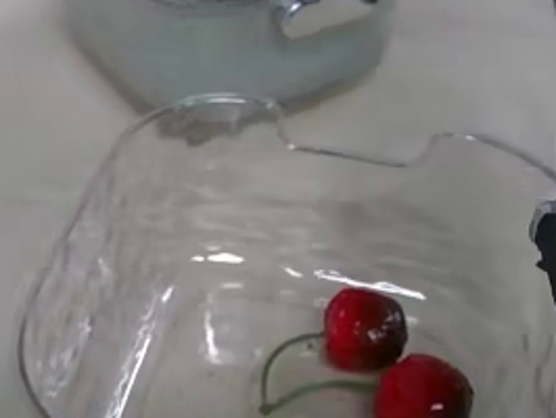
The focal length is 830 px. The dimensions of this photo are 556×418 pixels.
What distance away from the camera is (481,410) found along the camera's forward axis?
0.290m

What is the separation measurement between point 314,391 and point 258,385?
0.77 inches

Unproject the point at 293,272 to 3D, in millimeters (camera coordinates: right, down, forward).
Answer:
(5, 25, 328)

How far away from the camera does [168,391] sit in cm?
28.3

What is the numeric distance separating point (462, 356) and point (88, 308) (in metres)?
0.137

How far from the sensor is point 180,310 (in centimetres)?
31.0

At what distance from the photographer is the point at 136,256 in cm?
32.4

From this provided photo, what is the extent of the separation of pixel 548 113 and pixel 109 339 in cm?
25.1

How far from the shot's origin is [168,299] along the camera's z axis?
1.026 feet

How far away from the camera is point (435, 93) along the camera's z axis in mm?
424

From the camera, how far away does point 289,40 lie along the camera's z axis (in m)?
0.383

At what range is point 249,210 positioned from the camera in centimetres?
34.8

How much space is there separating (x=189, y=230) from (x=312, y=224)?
5.1 cm

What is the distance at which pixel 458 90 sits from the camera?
1.404ft

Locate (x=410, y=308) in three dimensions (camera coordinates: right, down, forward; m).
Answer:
(0.050, 0.038, 0.322)

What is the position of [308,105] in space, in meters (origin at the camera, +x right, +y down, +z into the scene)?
(0.014, -0.051, 0.404)
